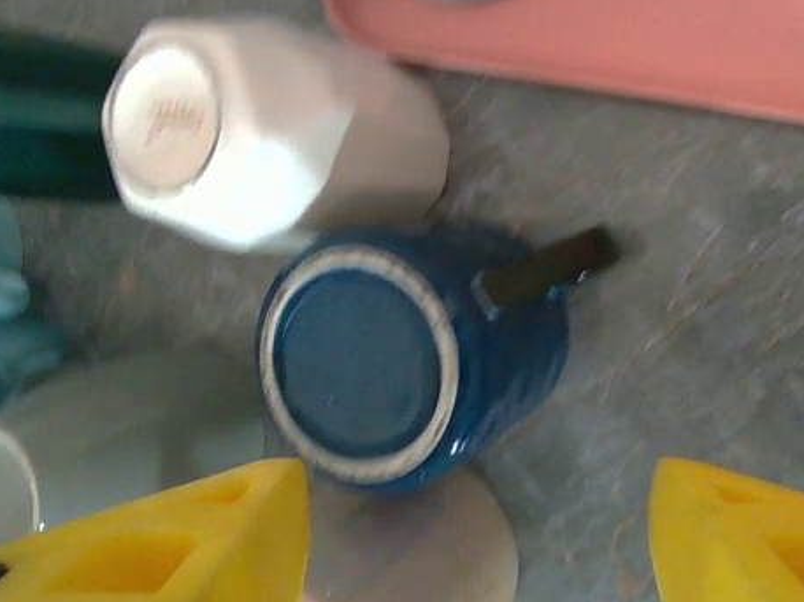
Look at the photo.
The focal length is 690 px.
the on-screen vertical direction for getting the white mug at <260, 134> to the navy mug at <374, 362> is down
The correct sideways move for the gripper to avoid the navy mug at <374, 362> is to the right.
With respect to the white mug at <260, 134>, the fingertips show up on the right side of the frame.
